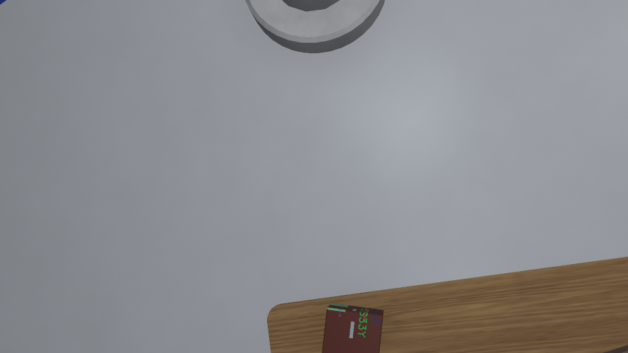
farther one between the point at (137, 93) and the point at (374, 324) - the point at (137, 93)
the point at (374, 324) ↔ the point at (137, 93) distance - 12.9 inches
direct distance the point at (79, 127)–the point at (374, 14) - 12.6 inches
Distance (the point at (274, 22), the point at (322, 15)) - 1.8 inches
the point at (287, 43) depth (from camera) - 20.3 inches
